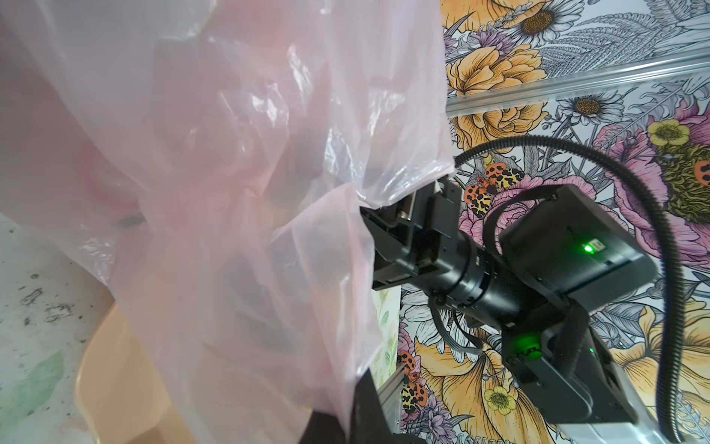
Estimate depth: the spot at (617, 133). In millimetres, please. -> 608mm
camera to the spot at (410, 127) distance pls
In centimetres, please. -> 10.4cm
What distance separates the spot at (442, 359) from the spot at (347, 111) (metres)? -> 0.802m
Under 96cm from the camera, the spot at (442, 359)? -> Yes
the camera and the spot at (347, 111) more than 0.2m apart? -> No
